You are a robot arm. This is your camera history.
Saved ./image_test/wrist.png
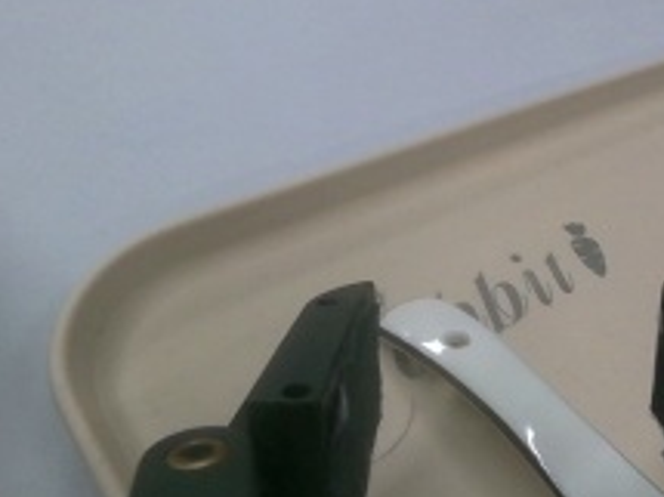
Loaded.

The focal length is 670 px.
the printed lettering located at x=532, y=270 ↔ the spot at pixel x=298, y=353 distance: 0.098 m
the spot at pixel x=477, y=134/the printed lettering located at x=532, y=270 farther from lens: the spot at pixel x=477, y=134
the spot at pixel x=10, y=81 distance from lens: 0.204 m
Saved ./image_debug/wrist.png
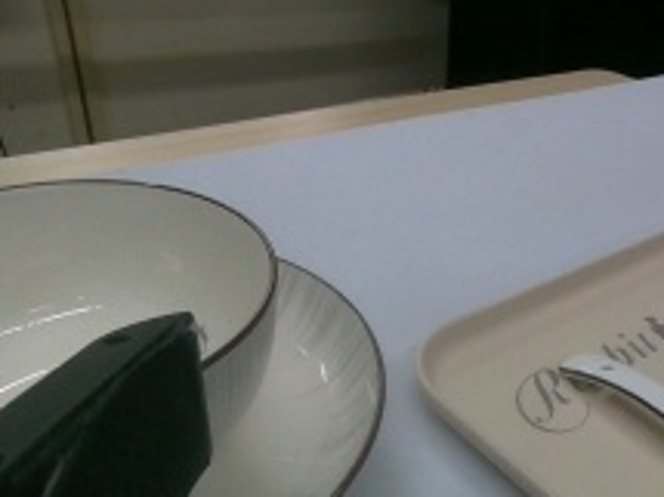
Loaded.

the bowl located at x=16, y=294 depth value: 0.225 m
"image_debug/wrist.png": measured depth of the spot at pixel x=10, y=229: 0.225 m
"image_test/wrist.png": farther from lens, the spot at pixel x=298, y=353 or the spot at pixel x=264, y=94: the spot at pixel x=264, y=94
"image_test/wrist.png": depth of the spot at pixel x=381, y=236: 0.167 m
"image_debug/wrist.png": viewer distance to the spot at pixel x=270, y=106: 1.637 m
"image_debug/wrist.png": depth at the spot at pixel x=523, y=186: 0.415 m
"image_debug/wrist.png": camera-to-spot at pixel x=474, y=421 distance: 0.233 m
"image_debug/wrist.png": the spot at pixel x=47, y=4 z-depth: 1.303 m
